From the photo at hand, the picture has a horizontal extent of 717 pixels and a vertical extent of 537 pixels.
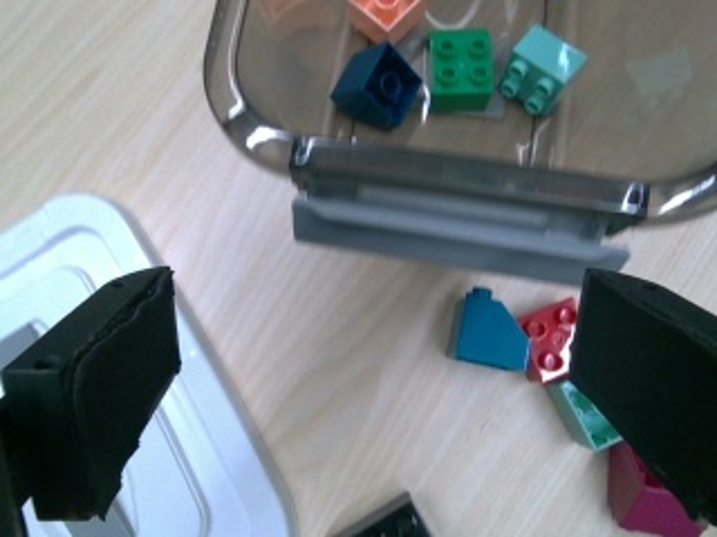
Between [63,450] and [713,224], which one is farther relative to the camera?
[713,224]

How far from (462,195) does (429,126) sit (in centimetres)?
15.2

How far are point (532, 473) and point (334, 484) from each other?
0.315ft

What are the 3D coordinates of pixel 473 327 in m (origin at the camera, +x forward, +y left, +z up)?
(0.224, -0.052, -0.027)

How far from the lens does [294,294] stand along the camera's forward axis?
0.858ft

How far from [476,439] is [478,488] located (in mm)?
23

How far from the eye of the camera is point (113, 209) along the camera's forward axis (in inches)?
10.42

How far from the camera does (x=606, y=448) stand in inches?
9.49

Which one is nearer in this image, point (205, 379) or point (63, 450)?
point (63, 450)

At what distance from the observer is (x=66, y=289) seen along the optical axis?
259 mm

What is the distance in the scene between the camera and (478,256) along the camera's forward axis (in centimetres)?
13.9

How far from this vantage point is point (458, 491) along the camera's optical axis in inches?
9.40

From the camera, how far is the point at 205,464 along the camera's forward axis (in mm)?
238

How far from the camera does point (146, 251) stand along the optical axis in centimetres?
26.2

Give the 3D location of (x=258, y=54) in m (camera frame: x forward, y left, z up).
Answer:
(0.165, 0.034, 0.073)

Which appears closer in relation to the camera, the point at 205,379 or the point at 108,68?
the point at 205,379

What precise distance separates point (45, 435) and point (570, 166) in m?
0.272

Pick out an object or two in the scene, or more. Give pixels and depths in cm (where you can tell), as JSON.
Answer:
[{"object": "dark blue brick", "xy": [377, 88], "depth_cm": 25.7}, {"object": "orange brick", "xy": [390, 12]}, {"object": "bin", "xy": [467, 186], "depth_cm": 13.6}, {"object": "light teal brick", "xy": [543, 70], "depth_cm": 24.3}, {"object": "green brick", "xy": [462, 70], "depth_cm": 25.9}]
